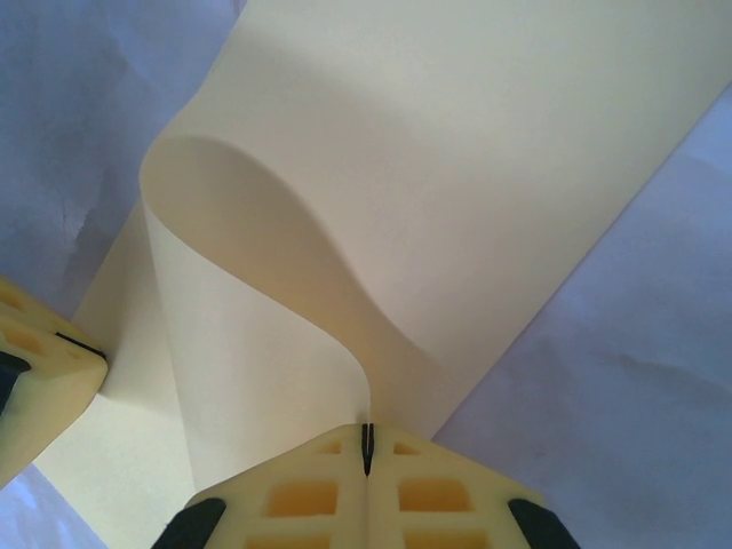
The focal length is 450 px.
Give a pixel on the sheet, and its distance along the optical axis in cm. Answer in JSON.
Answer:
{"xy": [458, 172], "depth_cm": 9.5}

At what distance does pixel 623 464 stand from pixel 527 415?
2.1 cm

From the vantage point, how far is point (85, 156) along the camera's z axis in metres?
0.121

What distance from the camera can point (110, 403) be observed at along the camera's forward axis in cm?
12.6

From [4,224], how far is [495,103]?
140 millimetres

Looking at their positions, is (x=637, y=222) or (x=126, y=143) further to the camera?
(x=126, y=143)

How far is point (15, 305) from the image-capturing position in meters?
0.109

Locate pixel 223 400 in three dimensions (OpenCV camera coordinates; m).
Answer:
(-0.037, 0.031, 0.116)

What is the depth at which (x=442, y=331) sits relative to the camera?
0.324ft

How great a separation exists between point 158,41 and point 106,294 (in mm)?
68

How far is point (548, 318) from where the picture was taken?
92 millimetres

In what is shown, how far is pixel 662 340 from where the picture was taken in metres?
0.087

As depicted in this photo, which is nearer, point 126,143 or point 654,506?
point 654,506

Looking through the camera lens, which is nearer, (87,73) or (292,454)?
(292,454)

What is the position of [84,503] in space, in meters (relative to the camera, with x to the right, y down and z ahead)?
(-0.084, 0.067, 0.132)

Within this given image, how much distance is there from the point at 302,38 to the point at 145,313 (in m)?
0.080

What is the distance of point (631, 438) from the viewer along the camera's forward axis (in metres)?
0.090

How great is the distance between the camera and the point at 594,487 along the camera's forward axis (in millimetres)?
93
